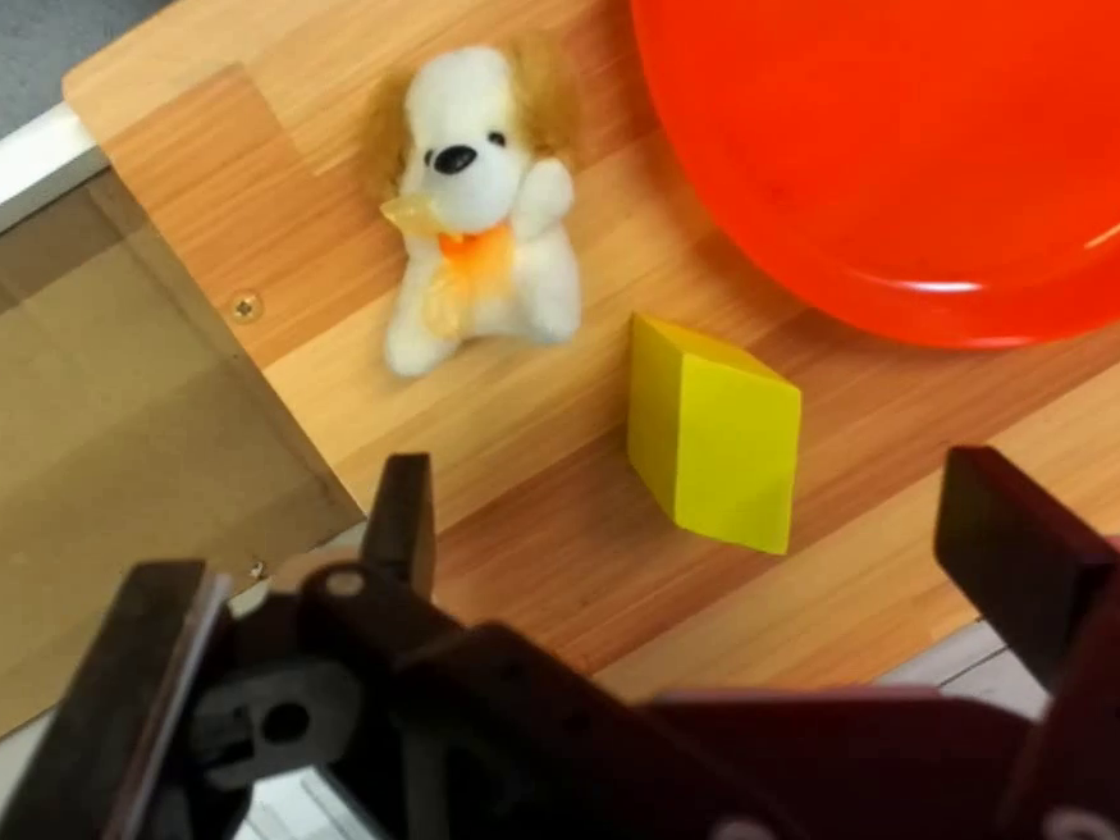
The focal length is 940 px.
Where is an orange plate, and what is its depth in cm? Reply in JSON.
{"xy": [1000, 112], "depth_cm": 21.4}
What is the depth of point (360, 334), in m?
0.226
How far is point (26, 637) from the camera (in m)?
0.345
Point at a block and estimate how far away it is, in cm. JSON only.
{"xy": [711, 400], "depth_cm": 16.9}
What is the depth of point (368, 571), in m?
0.114
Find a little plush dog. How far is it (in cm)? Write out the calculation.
Location: (471, 131)
Edge pixels: (462, 49), (491, 334)
Size in the image = sqrt((491 - 462)**2 + (334 - 49)**2) = 286 px
Real size ~ 5.9 cm
Distance from the camera = focal length * real size / size in the image = 940 * 5.9 / 286 = 19.4 cm
